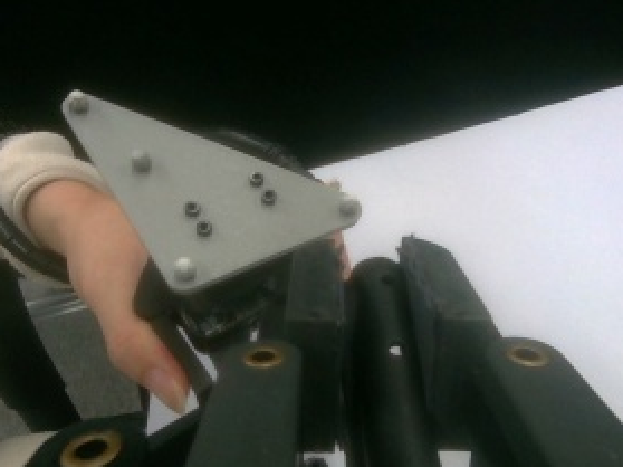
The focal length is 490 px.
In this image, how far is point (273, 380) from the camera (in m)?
0.066

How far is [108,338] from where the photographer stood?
18.2cm

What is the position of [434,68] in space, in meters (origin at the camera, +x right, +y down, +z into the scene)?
(0.248, -0.332, 0.978)

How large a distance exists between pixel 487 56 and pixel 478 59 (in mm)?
26

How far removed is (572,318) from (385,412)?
0.274 m

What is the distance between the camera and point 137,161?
14.1cm

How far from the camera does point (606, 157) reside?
0.417m

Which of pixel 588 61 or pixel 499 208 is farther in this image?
pixel 588 61

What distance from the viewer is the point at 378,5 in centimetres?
86.4

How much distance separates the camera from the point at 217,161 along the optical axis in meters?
0.143

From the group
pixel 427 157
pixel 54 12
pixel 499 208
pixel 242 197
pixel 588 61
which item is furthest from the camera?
pixel 588 61

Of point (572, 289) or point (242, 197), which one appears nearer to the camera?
point (242, 197)

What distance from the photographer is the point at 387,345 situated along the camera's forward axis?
0.087 metres

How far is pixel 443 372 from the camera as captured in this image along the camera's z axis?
7.6 centimetres

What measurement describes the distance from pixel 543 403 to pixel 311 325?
3.5 centimetres

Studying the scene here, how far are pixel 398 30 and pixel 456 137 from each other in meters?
0.496

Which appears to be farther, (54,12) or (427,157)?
(54,12)

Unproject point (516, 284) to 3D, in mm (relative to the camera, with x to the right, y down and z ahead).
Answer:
(143, 36, 332)

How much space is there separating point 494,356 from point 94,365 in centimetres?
143.9

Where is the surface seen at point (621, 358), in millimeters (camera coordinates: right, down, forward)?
(180, 73, 273)

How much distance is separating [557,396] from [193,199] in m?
0.108

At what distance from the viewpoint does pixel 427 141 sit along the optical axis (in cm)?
49.5

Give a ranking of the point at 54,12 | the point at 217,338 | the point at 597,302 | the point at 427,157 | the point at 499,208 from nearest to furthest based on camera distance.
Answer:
the point at 217,338
the point at 597,302
the point at 499,208
the point at 427,157
the point at 54,12
